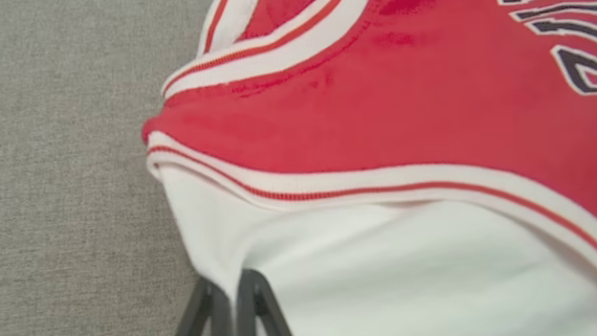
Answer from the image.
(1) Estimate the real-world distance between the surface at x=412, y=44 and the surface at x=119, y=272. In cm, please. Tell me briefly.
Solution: Roughly 14.7 centimeters in a straight line.
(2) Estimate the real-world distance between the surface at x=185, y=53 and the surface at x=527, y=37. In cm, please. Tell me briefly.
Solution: Roughly 14.8 centimeters in a straight line.
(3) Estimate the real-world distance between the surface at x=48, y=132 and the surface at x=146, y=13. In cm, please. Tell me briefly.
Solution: Roughly 9.2 centimeters in a straight line.
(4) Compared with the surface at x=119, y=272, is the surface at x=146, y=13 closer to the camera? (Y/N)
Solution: N
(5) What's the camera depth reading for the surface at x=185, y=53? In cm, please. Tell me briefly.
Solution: 25.3 centimeters.
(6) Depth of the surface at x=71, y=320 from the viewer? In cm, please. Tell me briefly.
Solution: 16.5 centimeters, roughly.
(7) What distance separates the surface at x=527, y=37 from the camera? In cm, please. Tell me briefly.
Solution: It's roughly 22.6 centimeters from the lens.
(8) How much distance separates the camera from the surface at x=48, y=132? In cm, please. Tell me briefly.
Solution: I'd estimate 22.1 centimeters.
